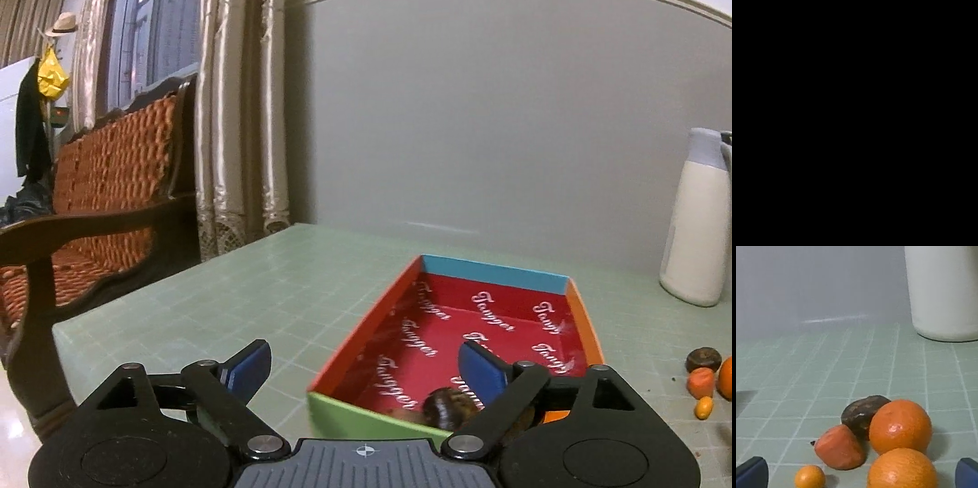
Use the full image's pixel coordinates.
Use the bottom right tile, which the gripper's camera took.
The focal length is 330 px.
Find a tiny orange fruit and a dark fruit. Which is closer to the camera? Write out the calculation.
Tiny orange fruit: at (810, 480), depth ≈ 20.0 cm
Dark fruit: at (861, 414), depth ≈ 24.3 cm
Compare the depths: 20.0 < 24.3
Answer: tiny orange fruit
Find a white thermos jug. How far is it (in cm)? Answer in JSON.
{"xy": [949, 247], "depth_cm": 36.3}
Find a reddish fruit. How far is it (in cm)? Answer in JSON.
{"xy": [839, 447], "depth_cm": 22.3}
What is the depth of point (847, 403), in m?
0.32
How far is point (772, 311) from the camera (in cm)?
59.3
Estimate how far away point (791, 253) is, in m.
0.54
